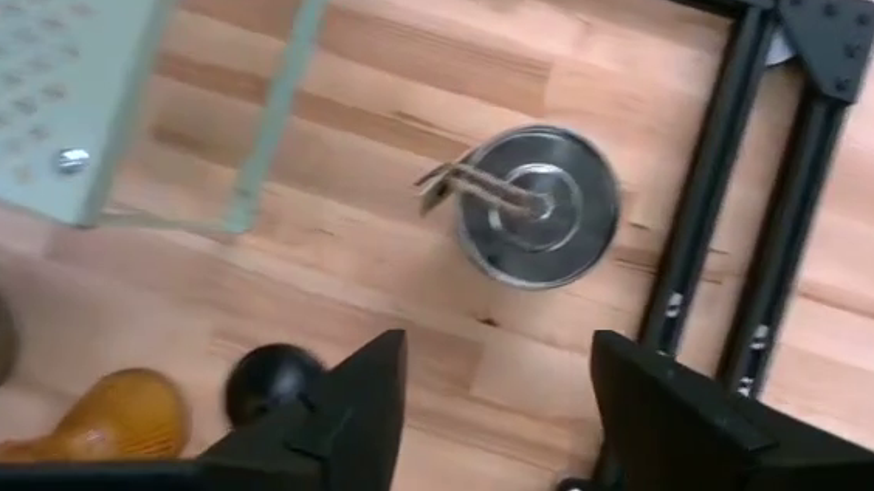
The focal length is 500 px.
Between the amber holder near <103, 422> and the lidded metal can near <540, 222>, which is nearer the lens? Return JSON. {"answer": "lidded metal can"}
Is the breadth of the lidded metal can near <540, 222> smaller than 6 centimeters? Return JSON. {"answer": false}
